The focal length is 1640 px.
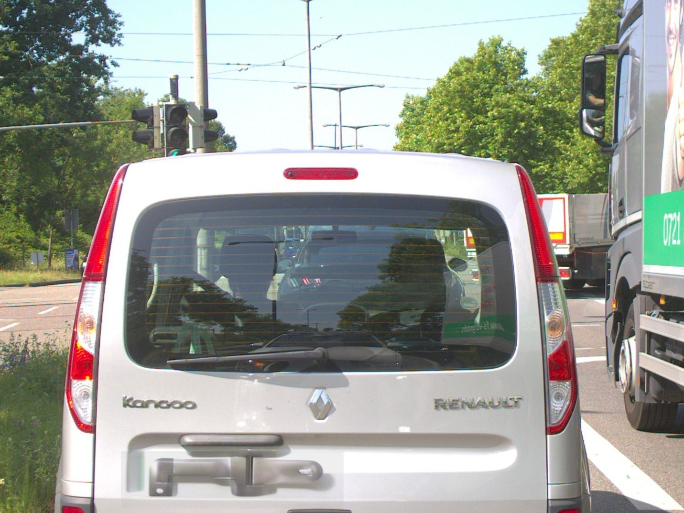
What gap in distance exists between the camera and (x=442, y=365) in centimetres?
501

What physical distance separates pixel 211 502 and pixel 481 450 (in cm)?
86

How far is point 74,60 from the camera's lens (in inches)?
2939

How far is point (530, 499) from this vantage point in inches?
197

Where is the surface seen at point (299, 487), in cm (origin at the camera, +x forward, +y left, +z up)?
(500, 13, -70)

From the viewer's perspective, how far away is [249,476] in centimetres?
508

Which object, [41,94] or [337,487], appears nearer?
[337,487]

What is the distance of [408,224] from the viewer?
199 inches

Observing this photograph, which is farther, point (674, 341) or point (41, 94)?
point (41, 94)

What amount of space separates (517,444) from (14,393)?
8.08 meters

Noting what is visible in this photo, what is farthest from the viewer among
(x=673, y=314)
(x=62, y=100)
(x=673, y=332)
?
(x=62, y=100)

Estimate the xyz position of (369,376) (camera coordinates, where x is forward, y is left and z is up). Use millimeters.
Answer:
(4955, -82, -358)

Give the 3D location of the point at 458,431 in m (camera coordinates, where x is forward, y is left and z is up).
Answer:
(4.99, -0.35, -0.53)

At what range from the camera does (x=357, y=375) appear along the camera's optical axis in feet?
16.3

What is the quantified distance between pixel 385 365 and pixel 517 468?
1.69 feet

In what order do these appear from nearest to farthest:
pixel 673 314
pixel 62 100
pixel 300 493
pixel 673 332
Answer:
1. pixel 300 493
2. pixel 673 332
3. pixel 673 314
4. pixel 62 100

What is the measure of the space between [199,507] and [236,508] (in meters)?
0.12

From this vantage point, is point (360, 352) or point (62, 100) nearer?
point (360, 352)

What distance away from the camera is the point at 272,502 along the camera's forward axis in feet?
16.9

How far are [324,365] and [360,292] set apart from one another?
252 mm

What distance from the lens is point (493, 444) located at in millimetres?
5016

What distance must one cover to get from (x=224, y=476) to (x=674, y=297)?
6.29 meters

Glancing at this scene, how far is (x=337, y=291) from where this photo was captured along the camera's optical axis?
16.2 ft
